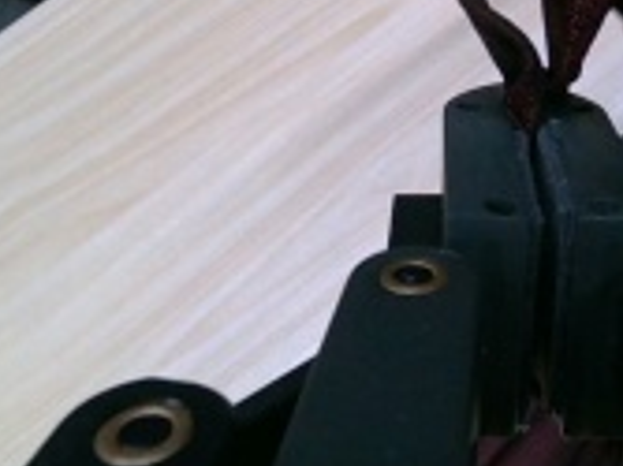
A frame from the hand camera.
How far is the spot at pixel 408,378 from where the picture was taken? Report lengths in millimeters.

64

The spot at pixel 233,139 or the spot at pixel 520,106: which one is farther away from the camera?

spot at pixel 233,139

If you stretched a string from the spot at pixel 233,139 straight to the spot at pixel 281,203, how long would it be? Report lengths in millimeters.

35

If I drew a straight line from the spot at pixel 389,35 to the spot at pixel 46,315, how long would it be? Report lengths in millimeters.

162

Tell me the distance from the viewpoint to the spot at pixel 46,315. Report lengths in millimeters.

319

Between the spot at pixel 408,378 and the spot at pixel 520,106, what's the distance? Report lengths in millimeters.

57

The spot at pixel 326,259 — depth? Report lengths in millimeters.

285

